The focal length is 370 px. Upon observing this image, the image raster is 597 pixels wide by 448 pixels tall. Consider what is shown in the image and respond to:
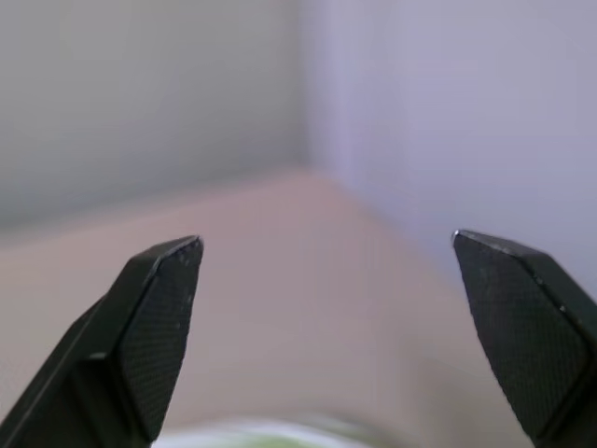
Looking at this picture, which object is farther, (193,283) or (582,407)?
(193,283)

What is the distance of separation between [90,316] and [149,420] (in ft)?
0.07

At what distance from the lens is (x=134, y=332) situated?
0.06 metres

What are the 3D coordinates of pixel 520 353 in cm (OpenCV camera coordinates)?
(4.5, 2.6, 7.3)

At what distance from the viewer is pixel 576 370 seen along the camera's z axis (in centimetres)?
5.9

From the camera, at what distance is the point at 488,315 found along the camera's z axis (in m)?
0.09

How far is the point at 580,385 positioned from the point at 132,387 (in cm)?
7.4

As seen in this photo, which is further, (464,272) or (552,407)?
(464,272)

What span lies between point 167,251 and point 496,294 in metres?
0.07

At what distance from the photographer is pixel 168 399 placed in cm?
7.5

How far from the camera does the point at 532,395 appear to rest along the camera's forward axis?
70mm

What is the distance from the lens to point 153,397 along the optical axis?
6.9cm

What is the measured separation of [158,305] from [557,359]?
72 millimetres

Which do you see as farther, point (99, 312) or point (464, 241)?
point (464, 241)

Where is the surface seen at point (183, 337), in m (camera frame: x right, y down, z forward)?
(-0.026, 0.026, 0.085)

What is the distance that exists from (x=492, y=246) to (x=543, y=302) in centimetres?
1.9

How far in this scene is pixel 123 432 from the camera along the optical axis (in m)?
0.06

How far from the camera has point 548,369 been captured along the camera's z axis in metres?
0.07

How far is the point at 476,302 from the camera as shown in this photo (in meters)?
0.09

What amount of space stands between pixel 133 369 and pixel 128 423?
1.1cm

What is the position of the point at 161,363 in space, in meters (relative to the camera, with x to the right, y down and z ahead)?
(-0.026, 0.028, 0.073)
